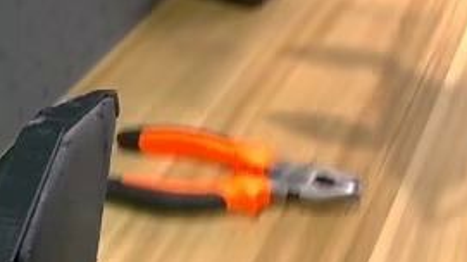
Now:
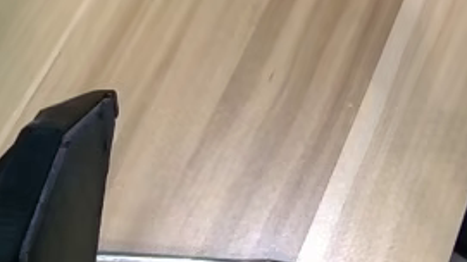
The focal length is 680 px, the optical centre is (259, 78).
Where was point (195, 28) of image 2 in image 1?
out of view
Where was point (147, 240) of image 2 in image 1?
out of view
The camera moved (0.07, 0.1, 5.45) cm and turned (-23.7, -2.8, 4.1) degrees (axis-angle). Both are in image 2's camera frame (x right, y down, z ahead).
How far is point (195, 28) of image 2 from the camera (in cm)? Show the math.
Match in image 1: out of view, so can't triangulate
Depth ~ 30.9 cm
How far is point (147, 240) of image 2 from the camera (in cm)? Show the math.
Match in image 1: out of view, so can't triangulate
Depth ~ 26.8 cm
